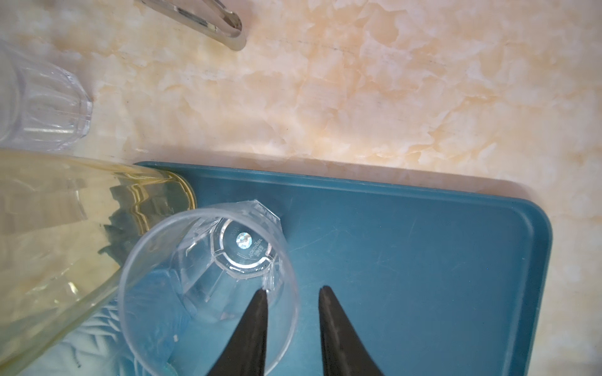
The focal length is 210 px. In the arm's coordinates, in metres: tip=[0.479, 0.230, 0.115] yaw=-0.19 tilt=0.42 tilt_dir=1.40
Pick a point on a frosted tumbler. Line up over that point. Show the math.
Frosted tumbler: at (44, 101)
Spot straight below the gripper: (291, 234)
Offset right in the picture ≈ -0.208 m
Offset up in the picture ≈ 0.108 m
Picture right, in the arm's axes = (cos(yaw), sin(yaw)) = (cos(-0.19), sin(-0.19)) = (0.982, -0.189)
Picture up, in the arm's axes = (-sin(yaw), cos(yaw)) = (0.189, 0.982)
Move = offset right × picture right + offset up × picture up = -0.208 × (0.982, -0.189) + 0.108 × (0.189, 0.982) = (-0.184, 0.145) m
Goal = tip + move = (0.479, 0.230) + (-0.184, 0.145) = (0.295, 0.375) m
Distance to move = √((-0.184)² + 0.145²) = 0.234 m
Lined up already (within 0.02 m)? 0.234 ≥ 0.02, so no
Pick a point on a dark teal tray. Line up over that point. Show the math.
Dark teal tray: at (431, 261)
Spot straight below the gripper: (291, 234)
Offset right in the picture ≈ 0.127 m
Offset up in the picture ≈ -0.025 m
Picture right, in the arm's axes = (cos(yaw), sin(yaw)) = (cos(-0.19), sin(-0.19)) = (0.982, -0.189)
Picture up, in the arm's axes = (-sin(yaw), cos(yaw)) = (0.189, 0.982)
Move = offset right × picture right + offset up × picture up = 0.127 × (0.982, -0.189) + (-0.025) × (0.189, 0.982) = (0.120, -0.049) m
Goal = tip + move = (0.479, 0.230) + (0.120, -0.049) = (0.599, 0.181) m
Distance to move = √(0.120² + (-0.049)²) = 0.130 m
Lined up already (within 0.02 m)? 0.130 ≥ 0.02, so no
